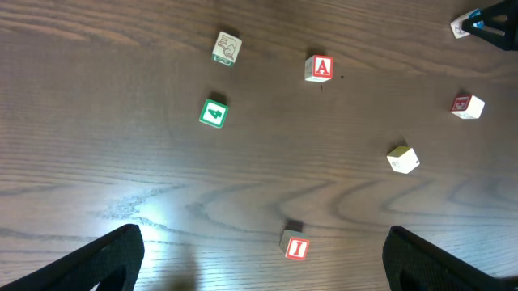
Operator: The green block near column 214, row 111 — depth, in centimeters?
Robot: about 33.3 cm
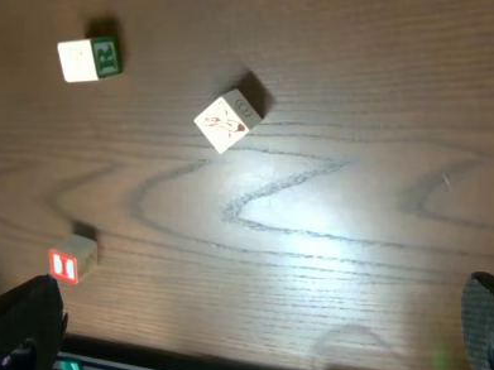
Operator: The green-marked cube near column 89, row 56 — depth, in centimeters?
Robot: about 29.6 cm
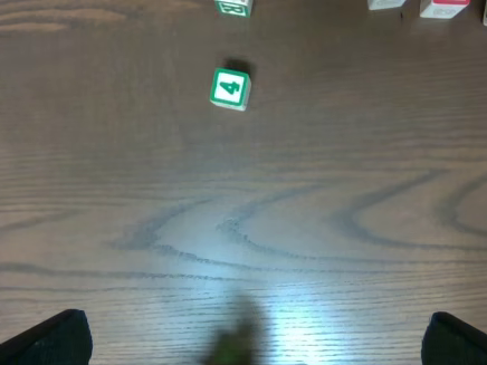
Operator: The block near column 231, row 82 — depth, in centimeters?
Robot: about 31.6 cm
